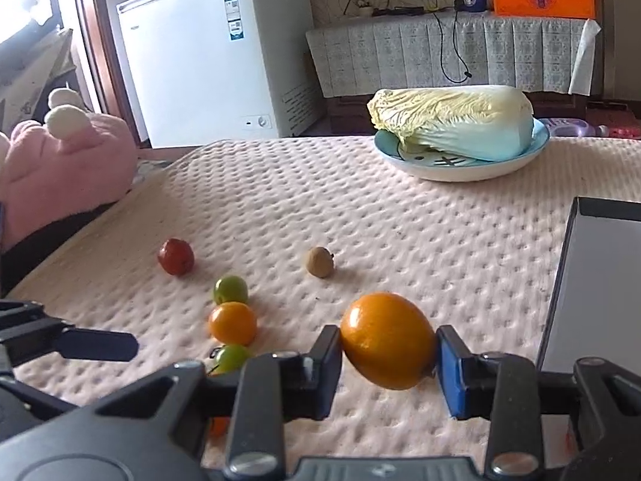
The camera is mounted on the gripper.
Sliding the smooth orange at (386, 335) straight sideways in the image until it meets the pink plush toy, which direction would it travel: left or right?
left
Viewing this photo on a small screen that starts at the top and scrolls down, which of the smooth orange at (386, 335) or the pink plush toy comes into view first?
the pink plush toy
Rotating the picture 90 degrees counterclockwise, which would sit farther right, the pink plush toy or the smooth orange at (386, 335)?
the smooth orange
Would pulling the pink plush toy toward the smooth orange at (386, 335) mean dragging it to the left in the image?
no
If the only one of the pink plush toy and the smooth orange at (386, 335) left unmoved is the one nearest the lens, is the pink plush toy left unmoved?
no
